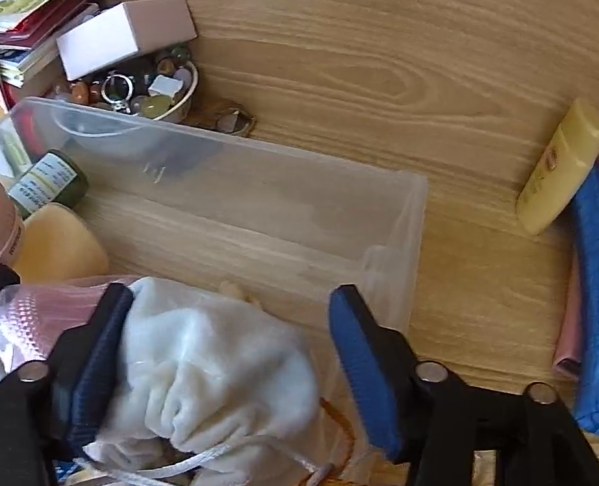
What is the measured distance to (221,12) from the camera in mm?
246

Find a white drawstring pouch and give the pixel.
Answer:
[210, 380]

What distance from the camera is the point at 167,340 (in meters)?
0.096

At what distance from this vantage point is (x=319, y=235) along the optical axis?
237 millimetres

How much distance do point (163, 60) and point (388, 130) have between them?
0.174m

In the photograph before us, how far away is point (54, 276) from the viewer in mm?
168

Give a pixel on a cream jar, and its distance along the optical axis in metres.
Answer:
(61, 244), 0.176 metres

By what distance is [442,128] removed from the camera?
277 millimetres

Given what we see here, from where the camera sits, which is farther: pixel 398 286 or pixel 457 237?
pixel 457 237

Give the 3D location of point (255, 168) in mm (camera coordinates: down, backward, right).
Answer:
(-39, -205, -22)

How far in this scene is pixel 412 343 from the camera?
8.71 inches

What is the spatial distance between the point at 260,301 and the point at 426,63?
187mm

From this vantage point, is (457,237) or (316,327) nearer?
(316,327)

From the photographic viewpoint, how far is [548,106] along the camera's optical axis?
0.770 feet

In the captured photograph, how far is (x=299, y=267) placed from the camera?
0.242 metres

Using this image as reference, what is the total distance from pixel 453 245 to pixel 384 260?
0.238 feet

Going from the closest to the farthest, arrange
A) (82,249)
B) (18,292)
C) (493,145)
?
(18,292)
(82,249)
(493,145)

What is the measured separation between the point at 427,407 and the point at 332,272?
6.51 inches

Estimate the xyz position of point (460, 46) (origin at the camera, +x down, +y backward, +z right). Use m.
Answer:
(-0.122, -0.224, 0.110)
